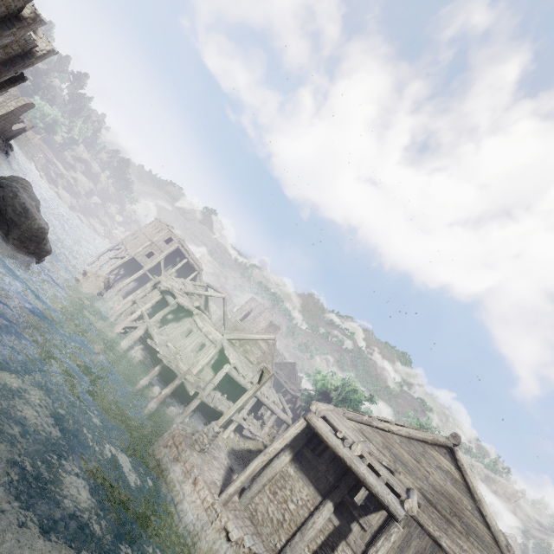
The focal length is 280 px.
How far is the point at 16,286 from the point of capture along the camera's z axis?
14477 millimetres

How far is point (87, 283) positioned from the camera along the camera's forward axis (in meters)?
25.5

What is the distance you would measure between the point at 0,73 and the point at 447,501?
3470 cm

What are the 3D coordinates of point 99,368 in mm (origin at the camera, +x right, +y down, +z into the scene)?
(-9626, 4966, 15062)

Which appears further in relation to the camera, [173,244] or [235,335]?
[173,244]

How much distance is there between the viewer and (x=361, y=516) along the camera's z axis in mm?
11109

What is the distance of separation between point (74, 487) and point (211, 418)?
14.0 metres

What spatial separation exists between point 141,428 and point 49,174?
76.6 m

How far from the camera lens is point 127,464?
10.6m

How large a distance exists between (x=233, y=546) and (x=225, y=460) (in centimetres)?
444

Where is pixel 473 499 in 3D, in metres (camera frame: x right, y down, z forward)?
(7.49, 8.44, 10.53)

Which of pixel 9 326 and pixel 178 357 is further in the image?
pixel 178 357

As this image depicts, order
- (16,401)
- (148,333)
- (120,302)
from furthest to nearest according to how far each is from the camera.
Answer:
(120,302) → (148,333) → (16,401)

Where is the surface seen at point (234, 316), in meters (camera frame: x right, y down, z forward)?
(-6.81, 6.26, 44.03)

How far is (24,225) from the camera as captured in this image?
52.3 ft

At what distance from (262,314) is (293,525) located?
29.6 m

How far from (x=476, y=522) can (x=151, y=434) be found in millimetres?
14128

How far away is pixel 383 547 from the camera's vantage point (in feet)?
29.4

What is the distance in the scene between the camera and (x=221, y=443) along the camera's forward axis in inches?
746

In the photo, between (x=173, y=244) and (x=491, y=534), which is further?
(x=173, y=244)

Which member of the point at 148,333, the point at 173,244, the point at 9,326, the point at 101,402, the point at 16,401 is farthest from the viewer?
the point at 173,244

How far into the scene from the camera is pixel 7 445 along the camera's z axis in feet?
23.7

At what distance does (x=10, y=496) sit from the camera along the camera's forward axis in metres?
6.29
